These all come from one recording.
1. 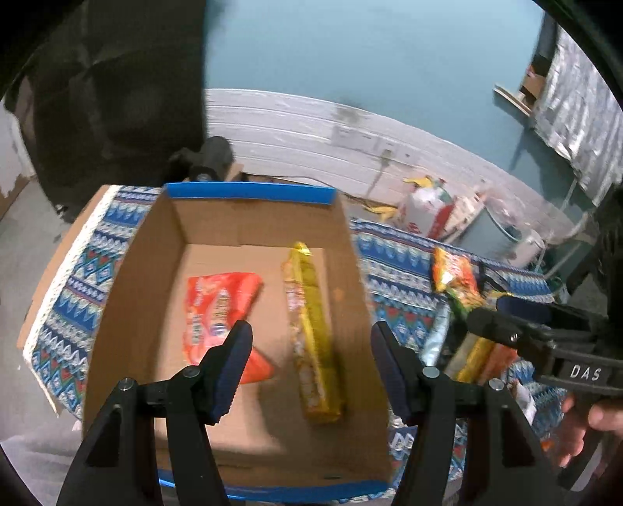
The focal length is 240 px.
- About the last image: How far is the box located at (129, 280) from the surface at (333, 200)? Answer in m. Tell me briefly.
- Around 0.250 metres, point to point.
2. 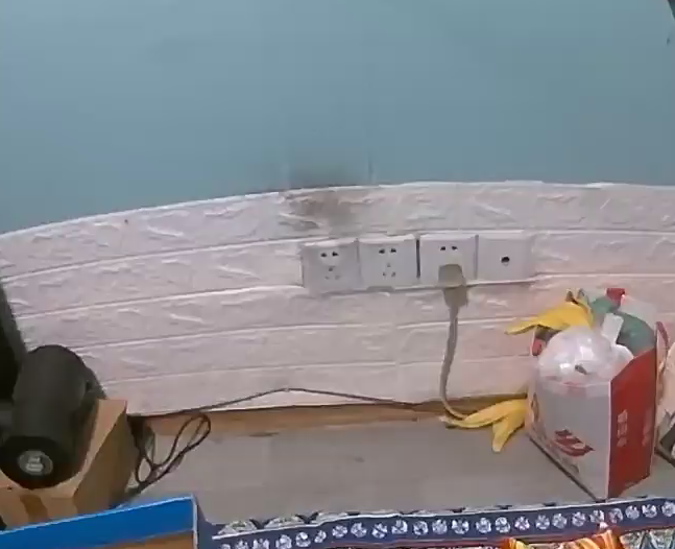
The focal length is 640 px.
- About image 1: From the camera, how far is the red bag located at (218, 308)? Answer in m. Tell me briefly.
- Roughly 0.241 metres.
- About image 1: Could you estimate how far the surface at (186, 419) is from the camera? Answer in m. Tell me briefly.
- Maybe 0.050 metres.
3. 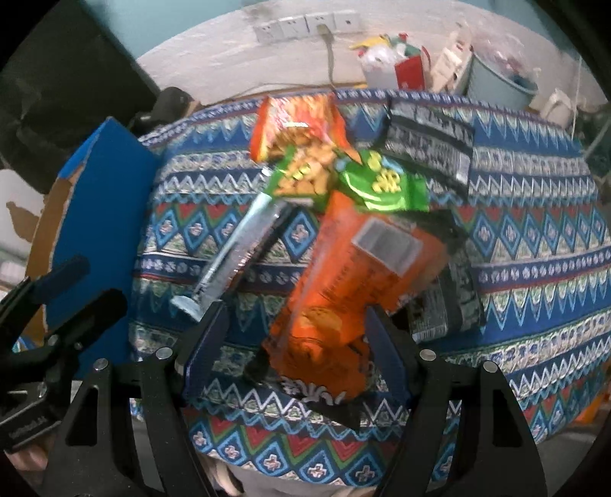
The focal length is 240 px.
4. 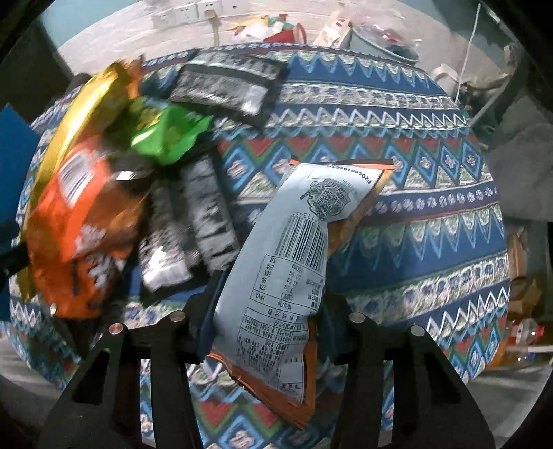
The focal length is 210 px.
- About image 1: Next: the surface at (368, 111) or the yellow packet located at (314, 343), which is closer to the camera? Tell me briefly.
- Going with the yellow packet located at (314, 343).
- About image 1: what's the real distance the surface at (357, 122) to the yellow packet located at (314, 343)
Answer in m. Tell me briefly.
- Around 0.791 metres.
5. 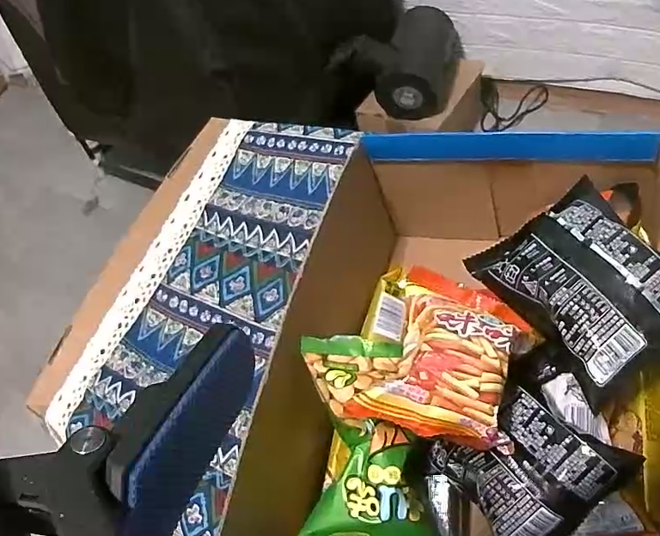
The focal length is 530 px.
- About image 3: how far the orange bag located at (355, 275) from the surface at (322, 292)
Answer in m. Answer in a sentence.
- They're about 0.019 metres apart.
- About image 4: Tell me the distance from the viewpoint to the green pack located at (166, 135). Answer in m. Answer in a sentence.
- The camera is 0.136 metres from the green pack located at (166, 135).
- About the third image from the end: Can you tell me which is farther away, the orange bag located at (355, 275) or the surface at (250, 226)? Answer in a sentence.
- My answer is the surface at (250, 226).
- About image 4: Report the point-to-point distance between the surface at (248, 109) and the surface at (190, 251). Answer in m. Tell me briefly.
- ~0.123 metres
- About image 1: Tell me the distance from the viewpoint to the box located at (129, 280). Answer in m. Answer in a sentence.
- The box located at (129, 280) sits about 0.188 metres away.
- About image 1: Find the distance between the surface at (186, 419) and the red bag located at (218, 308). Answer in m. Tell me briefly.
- About 0.201 metres, straight-line.
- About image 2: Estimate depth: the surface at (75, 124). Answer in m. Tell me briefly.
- 0.859 metres.
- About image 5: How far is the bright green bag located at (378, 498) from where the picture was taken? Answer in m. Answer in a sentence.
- It's about 0.253 metres away.
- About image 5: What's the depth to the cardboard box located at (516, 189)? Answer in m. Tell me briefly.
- Around 0.375 metres.
